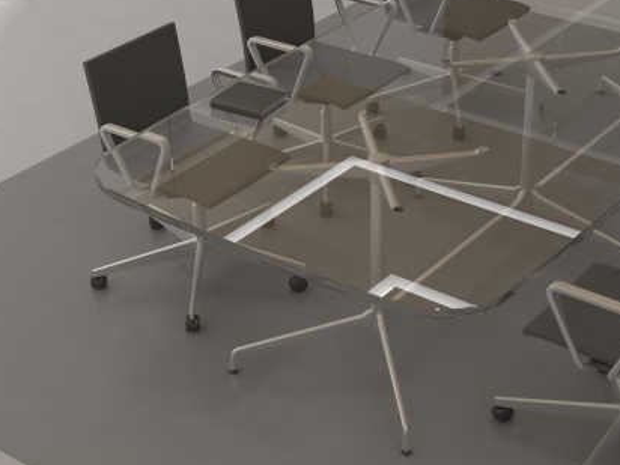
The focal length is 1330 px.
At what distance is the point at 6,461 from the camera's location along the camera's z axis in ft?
12.5

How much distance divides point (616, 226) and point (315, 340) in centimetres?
129

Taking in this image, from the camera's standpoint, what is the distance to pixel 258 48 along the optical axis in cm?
500

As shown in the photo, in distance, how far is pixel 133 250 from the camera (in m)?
4.79

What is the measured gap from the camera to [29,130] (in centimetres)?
566

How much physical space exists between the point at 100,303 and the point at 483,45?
156 cm

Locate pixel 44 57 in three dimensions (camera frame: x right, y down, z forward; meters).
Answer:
(-1.27, -0.83, 6.33)

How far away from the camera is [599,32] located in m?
4.57

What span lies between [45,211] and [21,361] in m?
0.96

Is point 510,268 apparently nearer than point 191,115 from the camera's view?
Yes

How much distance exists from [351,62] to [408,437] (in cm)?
130

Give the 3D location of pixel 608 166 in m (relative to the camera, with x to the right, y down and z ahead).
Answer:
(0.83, -0.19, 3.73)

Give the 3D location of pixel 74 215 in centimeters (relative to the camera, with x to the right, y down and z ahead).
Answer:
(-88, -6, 501)

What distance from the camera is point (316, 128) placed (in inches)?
157

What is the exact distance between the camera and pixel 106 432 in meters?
3.91

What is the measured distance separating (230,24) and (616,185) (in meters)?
3.38

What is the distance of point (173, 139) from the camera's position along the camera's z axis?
12.9 feet

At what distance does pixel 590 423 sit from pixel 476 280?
888mm

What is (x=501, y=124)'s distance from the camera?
13.0 feet
